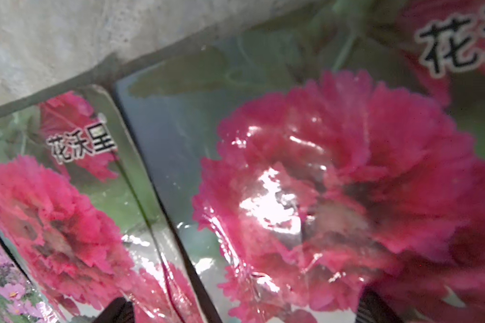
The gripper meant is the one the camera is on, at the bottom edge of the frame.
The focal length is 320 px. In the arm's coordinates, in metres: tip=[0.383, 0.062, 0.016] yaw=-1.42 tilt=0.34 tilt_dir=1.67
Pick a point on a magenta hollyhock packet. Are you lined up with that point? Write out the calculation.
Magenta hollyhock packet: pixel (51, 168)
Spot straight below the gripper: (250, 284)
Error right in the image ~ -0.076 m
Error up in the image ~ 0.026 m
Image right, in the arm's axes = (cos(yaw), sin(yaw)) = (cos(-1.42), sin(-1.42)) = (0.150, -0.989)
Image up, in the arm's axes = (-sin(yaw), cos(yaw)) = (0.989, 0.150)
Move = error right * image right + error up * image up = -0.076 * (0.150, -0.989) + 0.026 * (0.989, 0.150) = (0.014, 0.079) m
Goal = tip + move = (0.383, 0.062) + (0.014, 0.079) = (0.397, 0.141) m
Length of the move = sqrt(0.014**2 + 0.079**2) = 0.080 m
Lined up (within 0.02 m)? 0.080 >= 0.02, so no
